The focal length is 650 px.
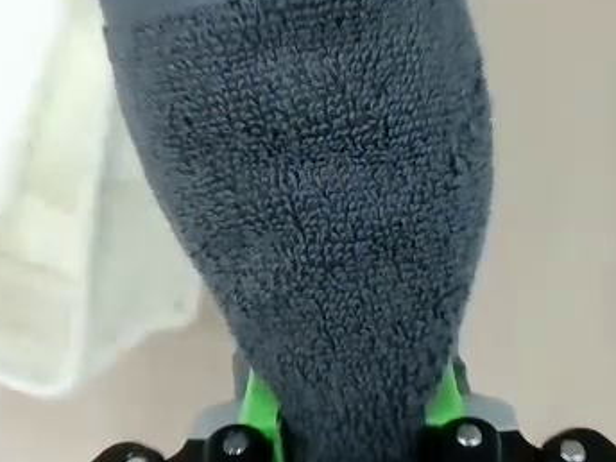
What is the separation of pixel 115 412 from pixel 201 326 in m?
0.098

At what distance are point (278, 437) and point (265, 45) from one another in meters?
0.067

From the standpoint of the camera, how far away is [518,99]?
34.7 centimetres

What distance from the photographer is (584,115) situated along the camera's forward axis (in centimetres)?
34.0

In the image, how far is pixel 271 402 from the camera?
12.1 centimetres

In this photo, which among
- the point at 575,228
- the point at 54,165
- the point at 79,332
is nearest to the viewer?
the point at 79,332

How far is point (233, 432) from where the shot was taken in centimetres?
11.0

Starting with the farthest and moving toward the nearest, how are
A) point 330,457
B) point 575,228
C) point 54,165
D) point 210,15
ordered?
point 54,165, point 575,228, point 330,457, point 210,15

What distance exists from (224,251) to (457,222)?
0.133ft

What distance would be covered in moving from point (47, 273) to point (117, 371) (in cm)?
8.1

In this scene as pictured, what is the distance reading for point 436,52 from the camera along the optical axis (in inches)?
4.05

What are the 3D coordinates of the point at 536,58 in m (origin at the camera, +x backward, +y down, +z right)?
(-0.341, -0.097, 0.128)

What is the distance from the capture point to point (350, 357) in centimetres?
11.4

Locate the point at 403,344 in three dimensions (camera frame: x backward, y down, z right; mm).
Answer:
(-114, 20, 17)

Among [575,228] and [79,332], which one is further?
[575,228]

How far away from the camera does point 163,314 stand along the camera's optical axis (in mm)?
368

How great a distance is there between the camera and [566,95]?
341 mm

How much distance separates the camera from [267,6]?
9.6 cm

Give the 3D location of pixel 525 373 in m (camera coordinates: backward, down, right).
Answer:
(-0.368, 0.087, 0.129)

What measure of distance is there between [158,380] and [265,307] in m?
0.332

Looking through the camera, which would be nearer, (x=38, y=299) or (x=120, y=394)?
(x=38, y=299)

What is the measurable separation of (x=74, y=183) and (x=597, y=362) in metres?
0.347

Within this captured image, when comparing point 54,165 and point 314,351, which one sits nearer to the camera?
point 314,351
